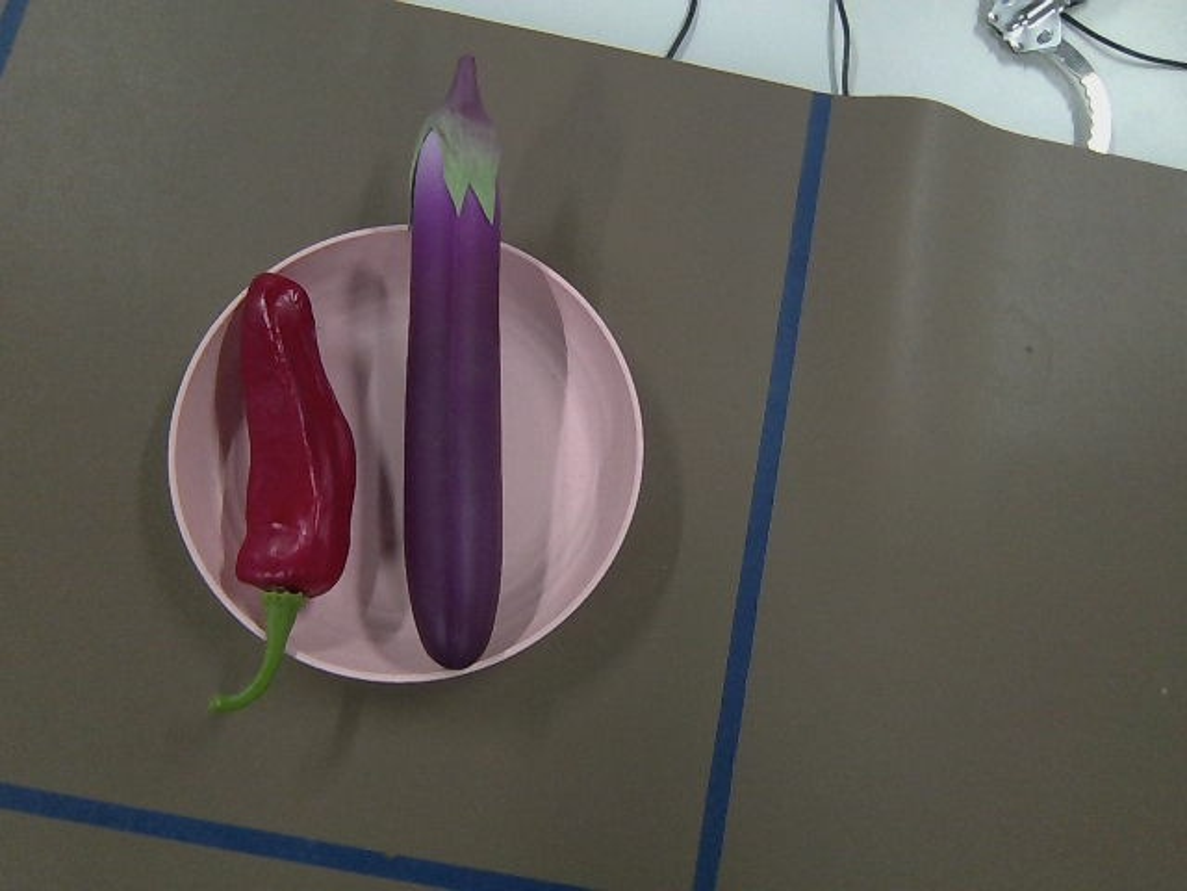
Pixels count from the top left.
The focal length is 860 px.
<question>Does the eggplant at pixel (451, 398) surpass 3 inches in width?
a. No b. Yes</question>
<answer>a.</answer>
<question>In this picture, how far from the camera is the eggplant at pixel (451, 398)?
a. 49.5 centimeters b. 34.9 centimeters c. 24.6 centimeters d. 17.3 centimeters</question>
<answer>b.</answer>
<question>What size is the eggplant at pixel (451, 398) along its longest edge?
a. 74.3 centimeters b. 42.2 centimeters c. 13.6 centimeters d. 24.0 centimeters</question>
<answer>d.</answer>
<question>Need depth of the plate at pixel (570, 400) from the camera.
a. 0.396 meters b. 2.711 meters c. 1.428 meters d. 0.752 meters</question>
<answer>a.</answer>
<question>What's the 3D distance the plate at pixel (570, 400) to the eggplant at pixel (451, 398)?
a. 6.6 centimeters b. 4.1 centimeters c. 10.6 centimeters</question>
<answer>a.</answer>
